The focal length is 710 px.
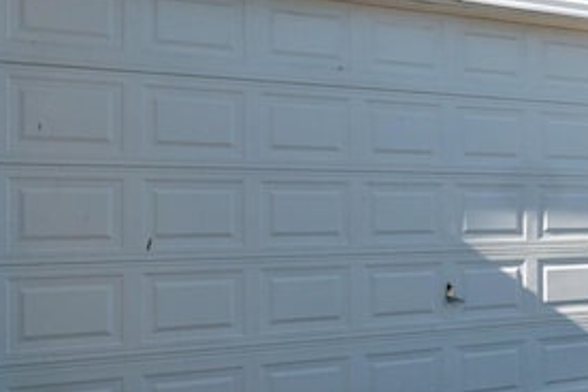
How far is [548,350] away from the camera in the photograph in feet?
14.2

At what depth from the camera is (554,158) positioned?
436 cm

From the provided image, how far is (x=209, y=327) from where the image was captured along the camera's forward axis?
375cm

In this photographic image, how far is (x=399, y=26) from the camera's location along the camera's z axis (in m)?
4.10

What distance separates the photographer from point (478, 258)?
13.8ft

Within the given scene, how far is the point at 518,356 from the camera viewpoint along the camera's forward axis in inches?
169

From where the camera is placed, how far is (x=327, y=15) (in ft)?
13.1

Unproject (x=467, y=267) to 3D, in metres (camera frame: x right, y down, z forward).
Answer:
(1.05, 0.43, 4.19)

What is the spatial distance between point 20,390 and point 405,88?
249 cm

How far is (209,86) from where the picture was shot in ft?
12.4

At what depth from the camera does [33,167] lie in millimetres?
3550

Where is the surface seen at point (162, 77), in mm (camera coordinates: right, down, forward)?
(-627, -588, 3721)

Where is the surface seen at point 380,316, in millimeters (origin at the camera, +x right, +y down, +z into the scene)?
(501, 685, 4028)
